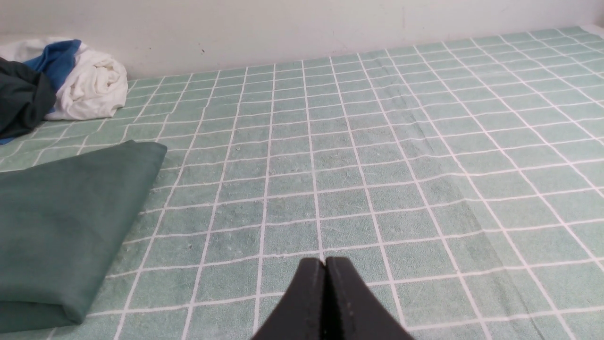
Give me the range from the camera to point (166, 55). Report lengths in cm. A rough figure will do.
Depth: 74 cm.
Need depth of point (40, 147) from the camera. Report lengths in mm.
Its depth is about 554 mm.
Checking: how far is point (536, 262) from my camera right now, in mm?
About 304 mm.
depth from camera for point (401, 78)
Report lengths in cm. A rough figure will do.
62 cm, roughly.
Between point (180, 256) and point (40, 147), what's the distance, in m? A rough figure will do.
roughly 0.33 m
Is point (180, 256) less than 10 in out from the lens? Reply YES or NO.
NO
